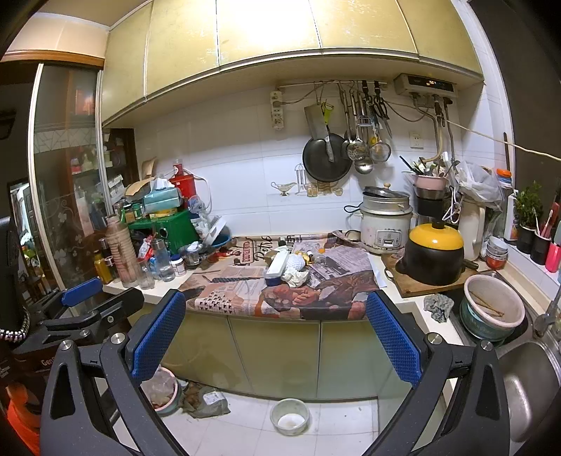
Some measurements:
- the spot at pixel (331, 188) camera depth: 1042 millimeters.
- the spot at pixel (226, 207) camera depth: 1182 millimeters.
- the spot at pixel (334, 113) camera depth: 873 millimeters.
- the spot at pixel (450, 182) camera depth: 722 millimeters.
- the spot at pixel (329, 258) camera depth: 918 millimeters.
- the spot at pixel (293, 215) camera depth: 1125 millimeters.
